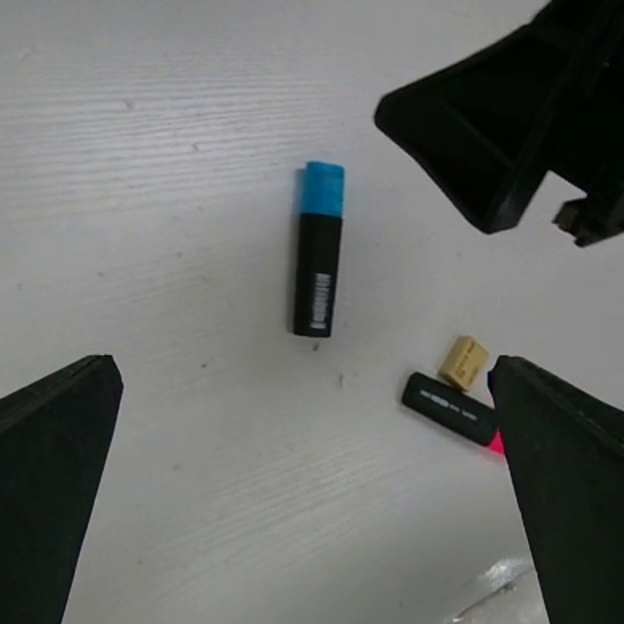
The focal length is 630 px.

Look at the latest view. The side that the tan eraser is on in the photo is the right.
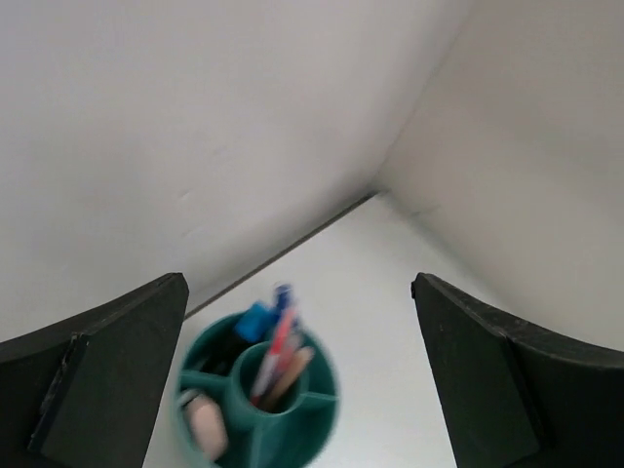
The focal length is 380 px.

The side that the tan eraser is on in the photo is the left.
